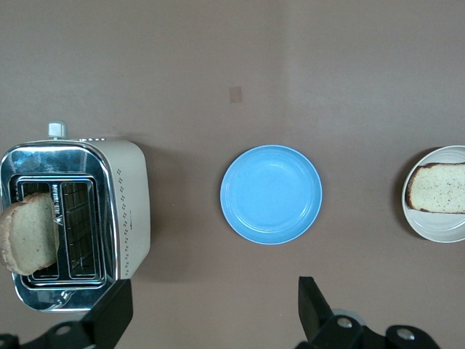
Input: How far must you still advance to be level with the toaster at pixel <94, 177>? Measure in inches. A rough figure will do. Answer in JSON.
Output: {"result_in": 9}
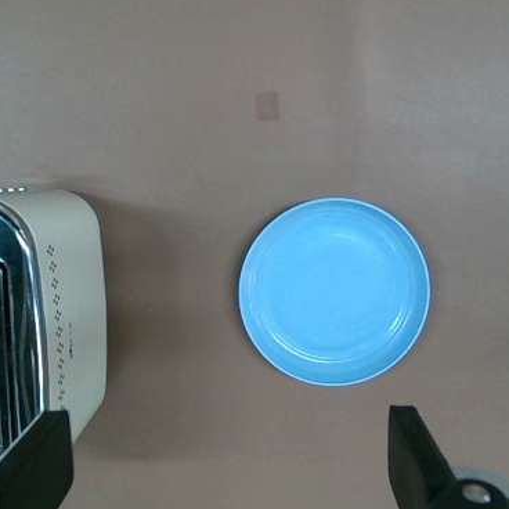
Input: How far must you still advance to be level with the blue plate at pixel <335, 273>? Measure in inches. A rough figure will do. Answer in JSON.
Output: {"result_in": 16}
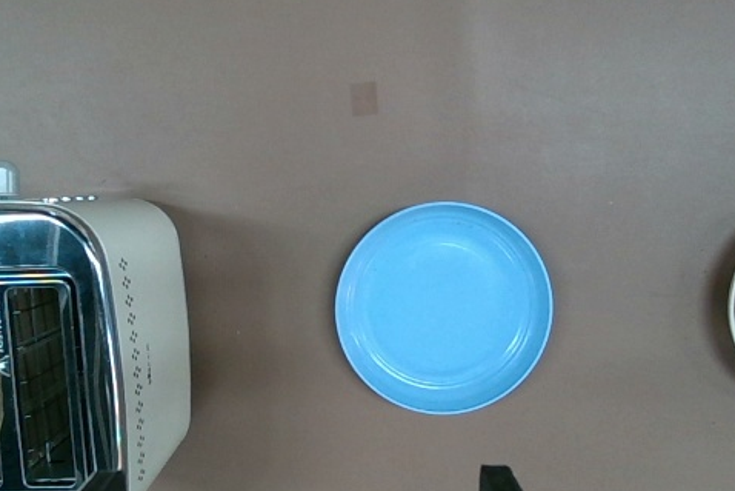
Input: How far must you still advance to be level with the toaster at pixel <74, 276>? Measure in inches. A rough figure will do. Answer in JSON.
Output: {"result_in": 9}
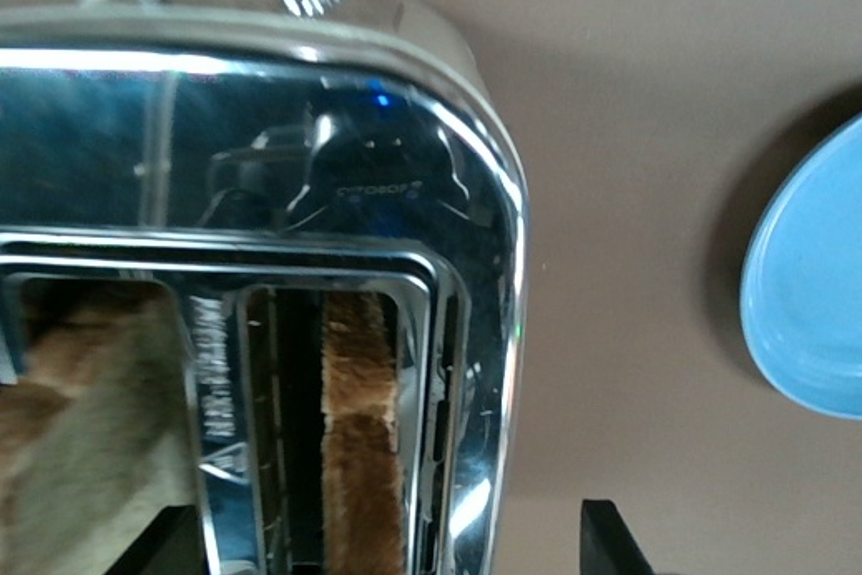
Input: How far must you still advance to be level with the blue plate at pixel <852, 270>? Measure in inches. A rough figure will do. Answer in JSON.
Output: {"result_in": 7}
